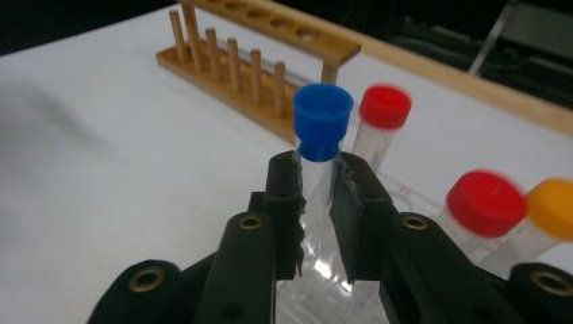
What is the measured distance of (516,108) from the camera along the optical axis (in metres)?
0.376

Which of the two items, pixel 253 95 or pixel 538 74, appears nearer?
pixel 253 95

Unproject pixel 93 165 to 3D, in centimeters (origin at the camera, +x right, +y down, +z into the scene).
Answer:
(-17.0, 0.3, 25.8)

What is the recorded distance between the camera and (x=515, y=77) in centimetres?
158.7

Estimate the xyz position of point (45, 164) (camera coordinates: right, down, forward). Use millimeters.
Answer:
(-212, 2, 256)

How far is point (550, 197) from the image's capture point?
0.102m

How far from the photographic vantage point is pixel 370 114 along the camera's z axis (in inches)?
4.99

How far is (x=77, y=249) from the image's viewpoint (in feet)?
0.675

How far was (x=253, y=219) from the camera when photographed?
0.072m

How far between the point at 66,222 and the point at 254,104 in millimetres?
187

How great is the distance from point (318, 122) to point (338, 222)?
39mm

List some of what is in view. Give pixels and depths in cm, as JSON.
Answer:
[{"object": "orange cap", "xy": [552, 205], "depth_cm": 10.0}, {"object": "blue-capped tube", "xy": [320, 135], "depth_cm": 6.5}, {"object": "red-capped tube", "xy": [381, 122], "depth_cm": 12.5}]

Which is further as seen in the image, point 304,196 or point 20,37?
point 20,37

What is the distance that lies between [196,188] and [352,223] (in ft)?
0.626

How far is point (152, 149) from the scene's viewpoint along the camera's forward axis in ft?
0.900

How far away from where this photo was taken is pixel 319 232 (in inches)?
3.71

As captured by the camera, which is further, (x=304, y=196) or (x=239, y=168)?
(x=239, y=168)

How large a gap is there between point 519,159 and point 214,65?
32.1 centimetres
